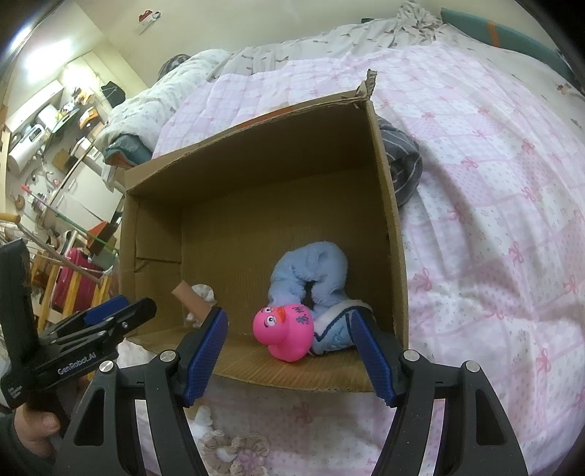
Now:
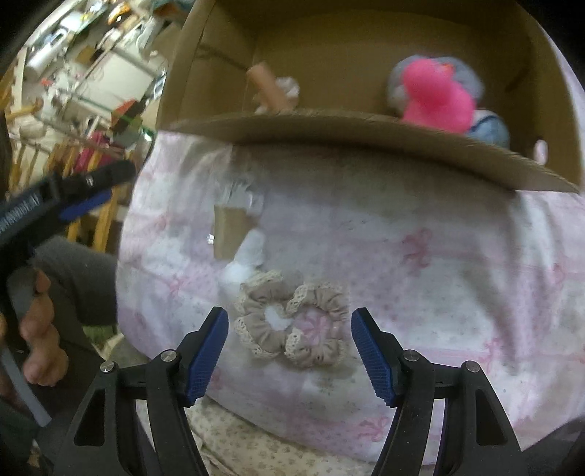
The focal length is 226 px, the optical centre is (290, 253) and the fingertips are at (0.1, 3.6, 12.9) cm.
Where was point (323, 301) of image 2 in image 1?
[249, 445]
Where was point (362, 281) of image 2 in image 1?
[272, 432]
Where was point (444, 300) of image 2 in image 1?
[329, 439]
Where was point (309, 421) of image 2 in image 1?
out of view
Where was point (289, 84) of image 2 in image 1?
[206, 289]
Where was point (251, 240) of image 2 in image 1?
[201, 413]
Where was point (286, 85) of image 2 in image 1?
[204, 291]
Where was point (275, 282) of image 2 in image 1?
[219, 437]
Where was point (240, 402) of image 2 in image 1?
out of view
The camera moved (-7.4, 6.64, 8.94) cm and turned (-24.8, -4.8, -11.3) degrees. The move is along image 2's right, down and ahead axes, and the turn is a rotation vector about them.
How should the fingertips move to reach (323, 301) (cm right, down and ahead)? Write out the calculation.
In image 1: (249, 445)
Lens distortion: too large to triangulate
Depth ≈ 14.4 cm
Right of the camera = (x - centre x) × depth / focal length = (323 - 290) × 14.4 / 226 = 2.1 cm
Down from the camera = (y - centre y) × depth / focal length = (301 - 253) × 14.4 / 226 = 3.1 cm
Offset = (right, down, depth) - fingertips = (2.1, 3.1, 14.4) - (0.1, 3.6, 12.9) = (2.0, -0.5, 1.5) cm
Between the fingers? no
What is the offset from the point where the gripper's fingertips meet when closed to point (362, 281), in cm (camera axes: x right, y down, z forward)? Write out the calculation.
In image 1: (272, 432)
Lens distortion: too large to triangulate
Depth ≈ 14.1 cm
Right of the camera = (x - centre x) × depth / focal length = (362 - 290) × 14.1 / 226 = 4.5 cm
Down from the camera = (y - centre y) × depth / focal length = (281 - 253) × 14.1 / 226 = 1.7 cm
Offset = (right, down, depth) - fingertips = (4.5, 1.7, 14.1) - (0.1, 3.6, 12.9) = (4.4, -1.9, 1.2) cm
Between the fingers? no
